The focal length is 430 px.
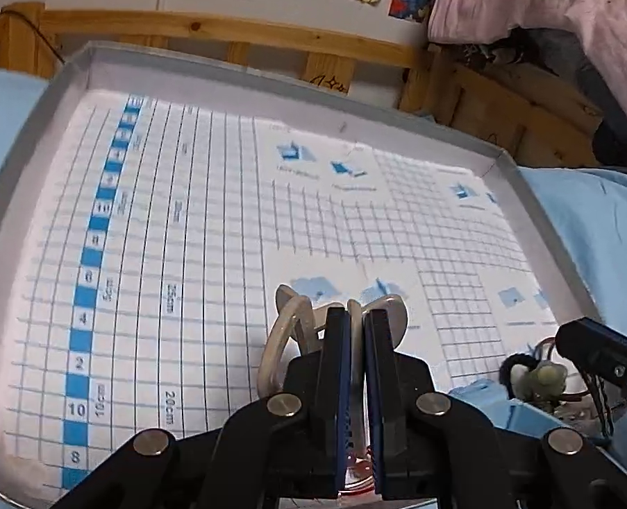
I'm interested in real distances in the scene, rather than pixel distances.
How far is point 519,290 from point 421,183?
0.109m

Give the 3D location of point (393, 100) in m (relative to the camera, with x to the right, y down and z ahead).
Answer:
(0.211, -0.412, 1.085)

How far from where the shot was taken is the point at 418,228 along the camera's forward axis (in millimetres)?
280

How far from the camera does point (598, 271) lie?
1.035ft

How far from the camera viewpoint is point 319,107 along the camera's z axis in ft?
0.968

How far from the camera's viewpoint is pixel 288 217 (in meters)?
0.242

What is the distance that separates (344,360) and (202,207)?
14.6 cm

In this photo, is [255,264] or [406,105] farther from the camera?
[406,105]

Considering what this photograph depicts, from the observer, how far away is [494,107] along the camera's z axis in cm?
84.6

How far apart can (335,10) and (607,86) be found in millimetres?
689

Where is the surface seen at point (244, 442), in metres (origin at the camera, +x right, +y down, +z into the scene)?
(-0.013, 0.034, 0.071)

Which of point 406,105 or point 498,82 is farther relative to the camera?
point 406,105

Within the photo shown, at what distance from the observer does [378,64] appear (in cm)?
100.5

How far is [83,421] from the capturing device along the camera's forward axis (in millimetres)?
142

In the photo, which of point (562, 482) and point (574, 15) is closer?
point (562, 482)

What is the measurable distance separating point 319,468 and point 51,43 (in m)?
1.057

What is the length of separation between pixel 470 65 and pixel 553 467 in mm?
1000

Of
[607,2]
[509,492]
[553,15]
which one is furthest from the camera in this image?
[553,15]

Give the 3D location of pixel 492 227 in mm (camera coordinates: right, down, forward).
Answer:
(142, -20, 319)

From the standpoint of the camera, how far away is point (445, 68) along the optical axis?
0.960 m

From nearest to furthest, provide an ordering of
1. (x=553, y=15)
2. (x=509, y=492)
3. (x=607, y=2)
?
1. (x=509, y=492)
2. (x=607, y=2)
3. (x=553, y=15)

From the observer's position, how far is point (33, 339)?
150mm

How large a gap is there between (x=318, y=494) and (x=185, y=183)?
0.624 feet
